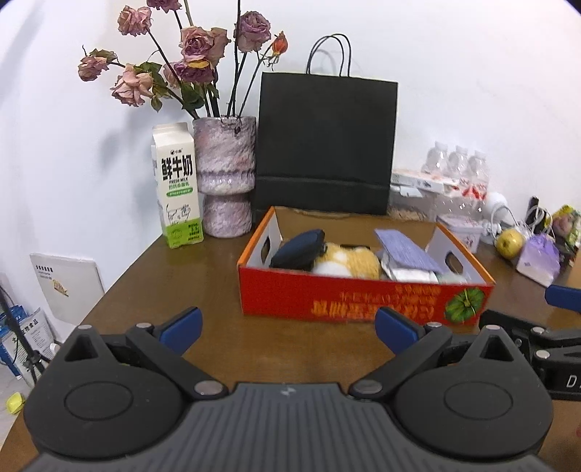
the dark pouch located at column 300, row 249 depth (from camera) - 14.0 inches
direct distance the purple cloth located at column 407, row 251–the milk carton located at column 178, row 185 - 15.6 inches
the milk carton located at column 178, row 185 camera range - 17.9 inches
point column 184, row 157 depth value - 17.4 inches
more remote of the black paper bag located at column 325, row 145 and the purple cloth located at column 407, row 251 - The black paper bag
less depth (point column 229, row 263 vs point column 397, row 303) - Point column 397, row 303
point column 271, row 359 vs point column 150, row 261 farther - Point column 150, row 261
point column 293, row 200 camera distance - 19.9 inches
